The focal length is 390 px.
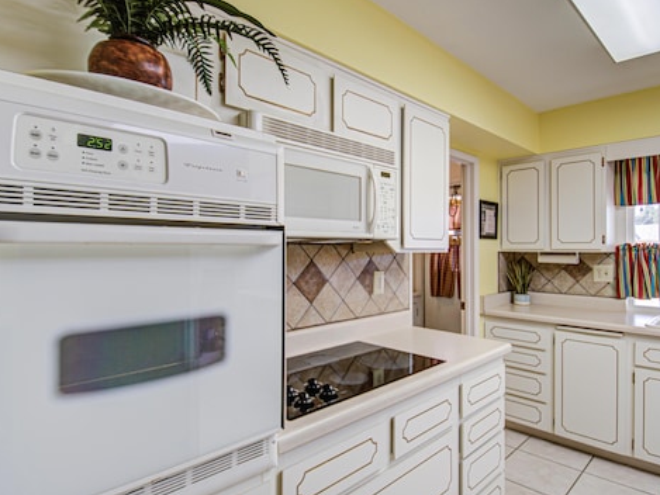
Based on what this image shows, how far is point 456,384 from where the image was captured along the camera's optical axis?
159 cm

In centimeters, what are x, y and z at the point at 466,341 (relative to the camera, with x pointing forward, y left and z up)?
(194, -69, -47)

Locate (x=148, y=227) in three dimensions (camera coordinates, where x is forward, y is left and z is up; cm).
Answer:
(70, 31, 4)

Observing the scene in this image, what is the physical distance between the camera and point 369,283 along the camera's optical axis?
205 cm

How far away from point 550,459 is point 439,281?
91.3 inches

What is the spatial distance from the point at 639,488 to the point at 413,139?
236cm

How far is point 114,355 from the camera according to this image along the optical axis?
67 cm

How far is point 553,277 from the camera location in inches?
126

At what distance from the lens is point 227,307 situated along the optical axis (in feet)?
2.63

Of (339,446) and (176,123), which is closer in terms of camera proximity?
(176,123)

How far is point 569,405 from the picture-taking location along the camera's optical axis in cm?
261

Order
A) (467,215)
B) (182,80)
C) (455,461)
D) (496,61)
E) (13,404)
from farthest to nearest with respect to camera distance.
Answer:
(467,215), (496,61), (455,461), (182,80), (13,404)

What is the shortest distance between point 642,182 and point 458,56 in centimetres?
171

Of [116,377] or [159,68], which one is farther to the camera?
[159,68]

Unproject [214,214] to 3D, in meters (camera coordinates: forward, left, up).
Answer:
(0.78, 0.22, 0.06)

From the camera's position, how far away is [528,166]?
3151 millimetres

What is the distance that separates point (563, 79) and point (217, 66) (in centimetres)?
231

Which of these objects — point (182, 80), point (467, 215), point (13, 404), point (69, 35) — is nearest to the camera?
point (13, 404)

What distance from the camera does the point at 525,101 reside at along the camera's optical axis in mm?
2895

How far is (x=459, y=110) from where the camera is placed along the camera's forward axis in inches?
89.2

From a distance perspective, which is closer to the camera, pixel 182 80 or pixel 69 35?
pixel 69 35

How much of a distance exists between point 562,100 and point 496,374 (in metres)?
2.20

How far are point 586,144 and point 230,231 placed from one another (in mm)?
3068
